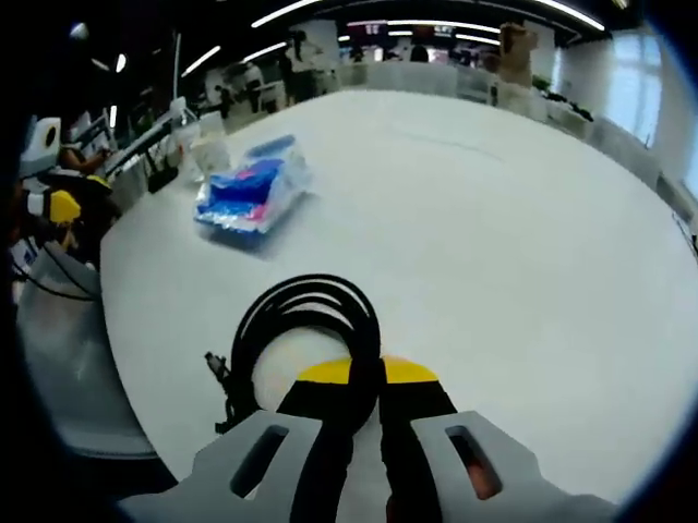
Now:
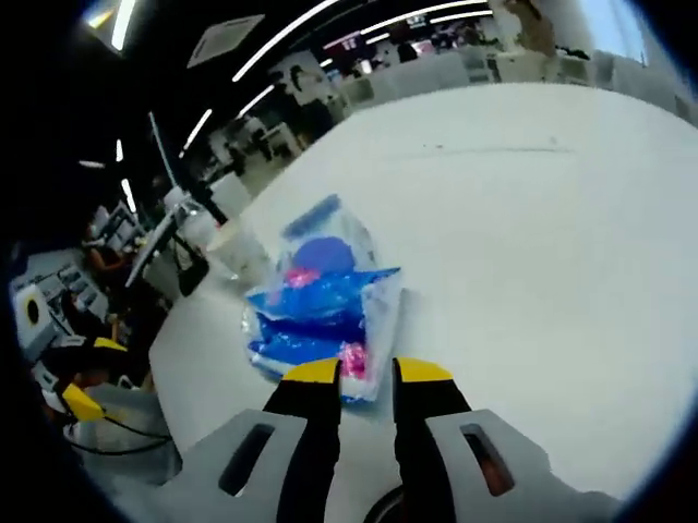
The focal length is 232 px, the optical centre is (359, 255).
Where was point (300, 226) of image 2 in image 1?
[260, 150]
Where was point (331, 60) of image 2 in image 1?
[348, 38]
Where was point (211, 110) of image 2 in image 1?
[219, 47]
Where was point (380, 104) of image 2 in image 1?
[372, 89]
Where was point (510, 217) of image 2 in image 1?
[407, 171]
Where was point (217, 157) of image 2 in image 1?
[207, 95]
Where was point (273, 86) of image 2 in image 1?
[284, 44]
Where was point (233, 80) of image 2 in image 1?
[253, 25]
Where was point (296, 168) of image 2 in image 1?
[275, 118]
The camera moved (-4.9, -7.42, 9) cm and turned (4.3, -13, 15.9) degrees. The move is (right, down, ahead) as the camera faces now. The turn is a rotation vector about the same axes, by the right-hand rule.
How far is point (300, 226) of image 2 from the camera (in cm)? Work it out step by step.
Match in image 1: (260, 150)
Lens distortion: too large to triangulate
Estimated depth ≈ 30.6 cm
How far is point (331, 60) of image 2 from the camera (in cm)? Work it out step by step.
Match in image 1: (348, 38)
Lens distortion: too large to triangulate
Estimated depth ≈ 251.5 cm
